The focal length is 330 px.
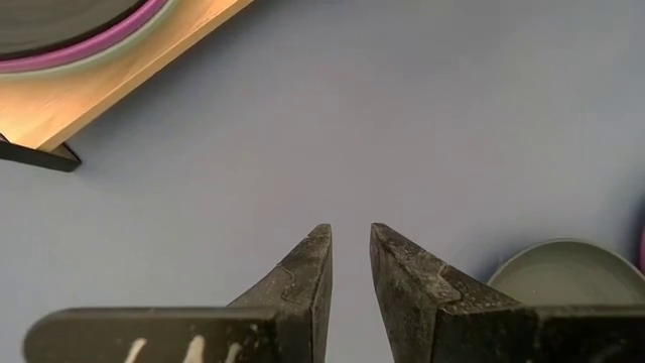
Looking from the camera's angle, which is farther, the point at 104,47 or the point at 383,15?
the point at 383,15

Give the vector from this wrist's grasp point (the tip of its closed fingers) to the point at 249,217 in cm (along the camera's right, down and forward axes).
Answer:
(-6.7, 0.6, 13.6)

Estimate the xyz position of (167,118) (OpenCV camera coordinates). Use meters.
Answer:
(-0.118, -0.049, 0.243)

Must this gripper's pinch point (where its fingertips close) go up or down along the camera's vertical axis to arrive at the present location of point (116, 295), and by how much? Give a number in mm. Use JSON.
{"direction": "down", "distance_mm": 58}

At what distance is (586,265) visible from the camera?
279 mm

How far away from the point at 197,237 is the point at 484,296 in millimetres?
217

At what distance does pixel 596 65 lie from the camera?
32.7 cm

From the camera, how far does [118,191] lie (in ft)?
0.760

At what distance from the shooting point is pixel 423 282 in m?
0.066

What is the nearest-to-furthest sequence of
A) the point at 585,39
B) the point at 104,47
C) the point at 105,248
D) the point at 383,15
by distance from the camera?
the point at 104,47 < the point at 105,248 < the point at 383,15 < the point at 585,39

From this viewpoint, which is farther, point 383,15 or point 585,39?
point 585,39

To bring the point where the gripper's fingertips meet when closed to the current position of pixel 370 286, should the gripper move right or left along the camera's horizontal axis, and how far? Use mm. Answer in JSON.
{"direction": "right", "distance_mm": 25}

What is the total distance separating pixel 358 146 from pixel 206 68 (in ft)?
0.439

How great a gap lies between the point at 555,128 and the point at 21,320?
0.449 meters

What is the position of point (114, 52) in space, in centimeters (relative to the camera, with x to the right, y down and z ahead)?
(-11.2, -7.0, 17.1)

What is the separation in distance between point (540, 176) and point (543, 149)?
26mm

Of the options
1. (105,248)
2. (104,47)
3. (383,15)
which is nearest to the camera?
(104,47)

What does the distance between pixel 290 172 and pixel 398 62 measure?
0.443 ft

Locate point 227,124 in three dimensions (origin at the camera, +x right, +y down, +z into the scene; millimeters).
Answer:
(-75, -46, 250)

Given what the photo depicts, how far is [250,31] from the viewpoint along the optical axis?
0.261m

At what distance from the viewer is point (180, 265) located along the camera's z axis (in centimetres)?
23.4

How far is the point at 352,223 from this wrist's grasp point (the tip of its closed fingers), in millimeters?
150

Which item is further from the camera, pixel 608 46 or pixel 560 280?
pixel 608 46

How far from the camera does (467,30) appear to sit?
0.301 m

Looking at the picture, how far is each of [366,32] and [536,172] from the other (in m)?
0.197

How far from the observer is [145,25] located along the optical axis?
0.564 ft

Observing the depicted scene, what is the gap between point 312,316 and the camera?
0.059 metres
